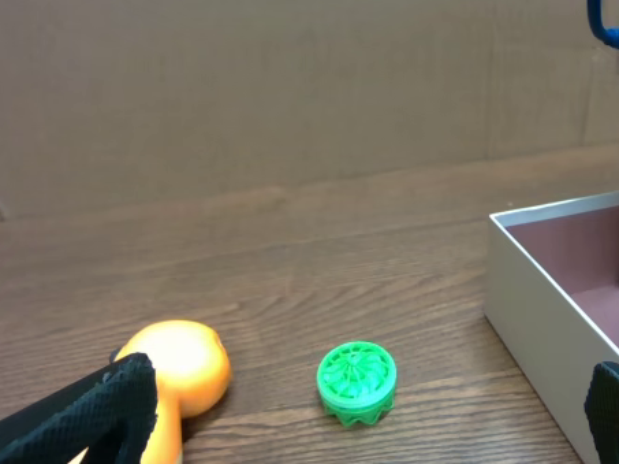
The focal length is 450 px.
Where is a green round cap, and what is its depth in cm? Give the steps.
Position in the image: (355, 368)
Opposite edges: (356, 341), (356, 420)
Size in pixels = 420 − 341 = 79 px
Physical size ≈ 5.2 cm
Distance = focal length × physical size / size in pixels = 450 × 5.2 / 79 = 29.6 cm
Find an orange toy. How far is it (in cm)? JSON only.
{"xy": [179, 342], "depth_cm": 27.1}
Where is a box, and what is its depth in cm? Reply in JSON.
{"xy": [569, 322], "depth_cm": 23.4}
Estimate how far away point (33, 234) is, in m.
0.53
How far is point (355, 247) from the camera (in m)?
0.46
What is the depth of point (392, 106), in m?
0.57
